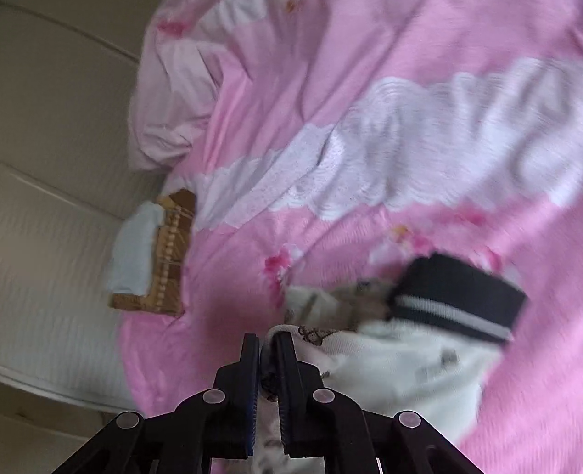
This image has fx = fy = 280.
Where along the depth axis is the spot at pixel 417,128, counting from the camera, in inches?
9.0 inches

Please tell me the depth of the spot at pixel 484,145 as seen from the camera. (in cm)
18.3 centimeters

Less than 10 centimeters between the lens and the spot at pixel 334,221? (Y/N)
N

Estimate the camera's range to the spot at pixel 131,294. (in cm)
47.8 centimeters

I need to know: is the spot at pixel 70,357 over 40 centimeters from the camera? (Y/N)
Y

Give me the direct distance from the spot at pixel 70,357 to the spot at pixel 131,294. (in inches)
38.3 inches

